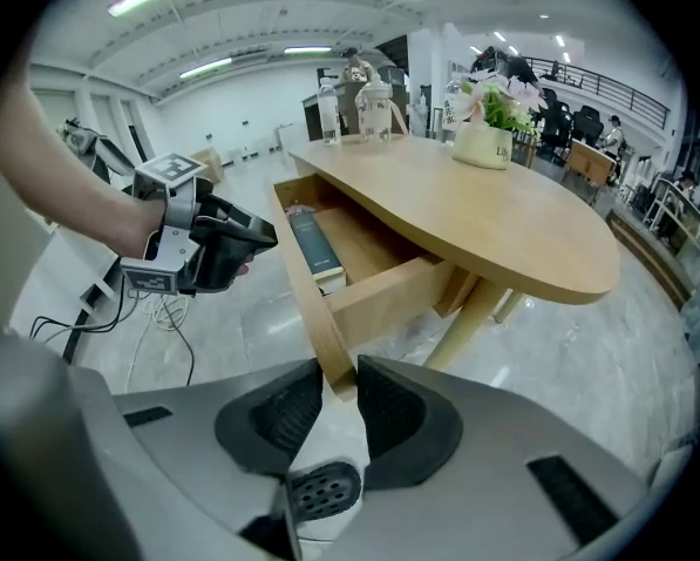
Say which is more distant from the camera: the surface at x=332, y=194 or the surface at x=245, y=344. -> surface at x=245, y=344
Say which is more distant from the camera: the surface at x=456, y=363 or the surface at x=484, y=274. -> surface at x=456, y=363
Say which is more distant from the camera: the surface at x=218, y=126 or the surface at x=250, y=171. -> surface at x=218, y=126
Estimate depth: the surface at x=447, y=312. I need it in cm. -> 20.6
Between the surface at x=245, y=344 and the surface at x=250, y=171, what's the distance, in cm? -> 326.6
